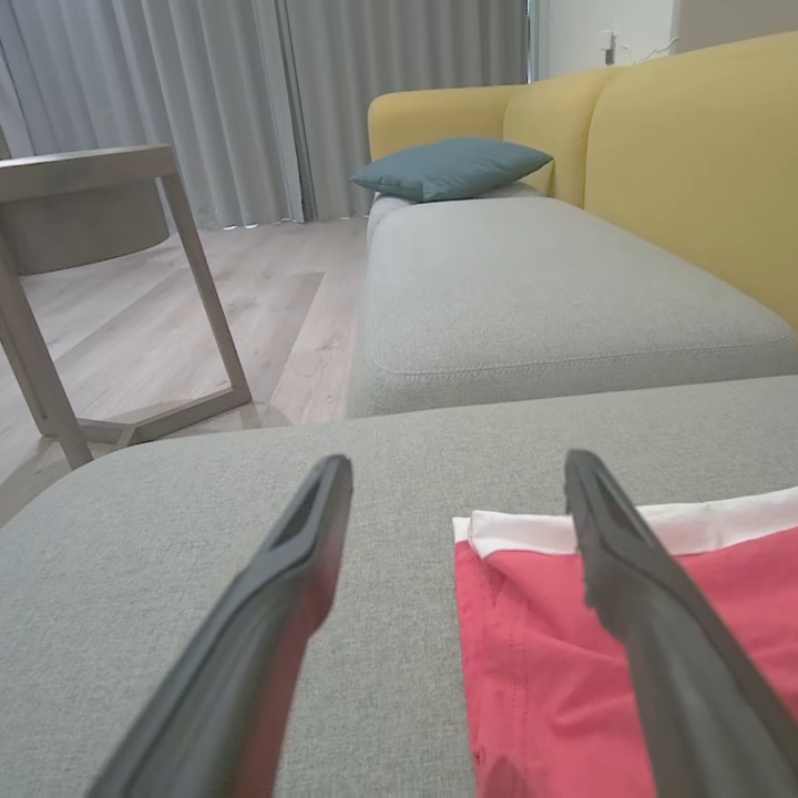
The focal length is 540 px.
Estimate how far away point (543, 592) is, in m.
0.230
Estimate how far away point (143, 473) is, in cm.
39.9
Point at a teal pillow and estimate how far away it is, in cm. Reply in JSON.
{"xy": [458, 167], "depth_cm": 158.4}
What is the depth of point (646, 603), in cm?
7.4
